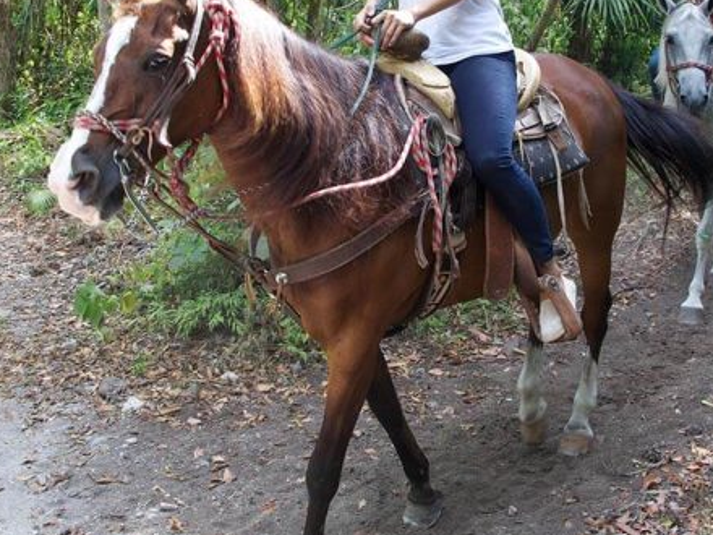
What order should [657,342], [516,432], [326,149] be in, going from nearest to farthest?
[326,149], [516,432], [657,342]

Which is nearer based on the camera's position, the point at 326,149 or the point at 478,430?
the point at 326,149

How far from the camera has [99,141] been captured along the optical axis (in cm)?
313

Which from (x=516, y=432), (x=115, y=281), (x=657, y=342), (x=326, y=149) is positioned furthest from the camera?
(x=115, y=281)

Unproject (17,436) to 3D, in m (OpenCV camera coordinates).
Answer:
(-2.01, 1.00, 6.20)

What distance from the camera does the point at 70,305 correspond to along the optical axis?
8.30m

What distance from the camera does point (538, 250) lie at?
4313 mm

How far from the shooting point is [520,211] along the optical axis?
4.18 meters

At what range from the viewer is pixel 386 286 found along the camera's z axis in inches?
153

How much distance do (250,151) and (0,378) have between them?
4292mm

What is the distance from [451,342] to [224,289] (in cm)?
169

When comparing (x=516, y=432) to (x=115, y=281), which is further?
(x=115, y=281)

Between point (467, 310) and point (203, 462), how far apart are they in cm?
230

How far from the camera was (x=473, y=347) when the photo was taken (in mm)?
6655

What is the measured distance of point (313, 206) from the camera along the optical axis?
3.68 m

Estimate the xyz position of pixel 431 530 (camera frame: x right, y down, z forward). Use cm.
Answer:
(34, 117, 452)

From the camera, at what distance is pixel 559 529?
4354 mm

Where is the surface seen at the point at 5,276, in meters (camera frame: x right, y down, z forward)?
(-3.20, 0.07, 9.42)

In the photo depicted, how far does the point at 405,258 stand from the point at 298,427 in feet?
7.22

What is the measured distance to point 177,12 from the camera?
324 centimetres

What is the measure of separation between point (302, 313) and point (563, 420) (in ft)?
7.11

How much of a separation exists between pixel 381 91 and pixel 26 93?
15.1m

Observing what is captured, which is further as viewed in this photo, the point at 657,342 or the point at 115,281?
the point at 115,281
